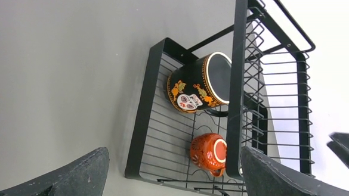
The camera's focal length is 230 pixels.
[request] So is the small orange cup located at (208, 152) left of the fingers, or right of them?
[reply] Right
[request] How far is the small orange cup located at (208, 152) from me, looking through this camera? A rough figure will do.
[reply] 48 cm
